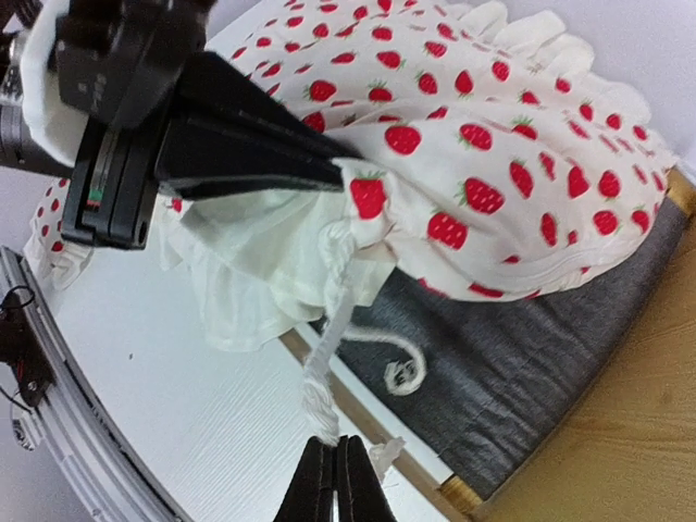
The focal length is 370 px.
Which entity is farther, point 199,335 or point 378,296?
point 199,335

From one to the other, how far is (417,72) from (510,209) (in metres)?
0.16

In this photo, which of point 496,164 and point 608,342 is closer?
point 496,164

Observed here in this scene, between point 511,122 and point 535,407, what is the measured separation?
0.20m

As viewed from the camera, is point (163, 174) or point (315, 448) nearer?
point (315, 448)

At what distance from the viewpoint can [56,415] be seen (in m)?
0.37

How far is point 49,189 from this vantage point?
438 mm

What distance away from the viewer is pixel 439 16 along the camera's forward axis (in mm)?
299

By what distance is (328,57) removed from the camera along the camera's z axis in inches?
9.84

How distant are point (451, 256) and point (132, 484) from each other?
1.410 feet

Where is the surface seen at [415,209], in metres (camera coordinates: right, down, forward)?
(0.029, -0.020, 0.138)

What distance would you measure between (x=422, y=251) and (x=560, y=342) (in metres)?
0.18

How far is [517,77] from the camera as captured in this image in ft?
0.83

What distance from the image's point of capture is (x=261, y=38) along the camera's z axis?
34.0cm

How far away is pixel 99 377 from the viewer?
392mm

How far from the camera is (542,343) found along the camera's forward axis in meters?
0.26

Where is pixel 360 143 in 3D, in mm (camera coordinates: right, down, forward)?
(9, -52, 158)

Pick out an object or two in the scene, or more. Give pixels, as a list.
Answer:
- white twisted cord (324, 370)
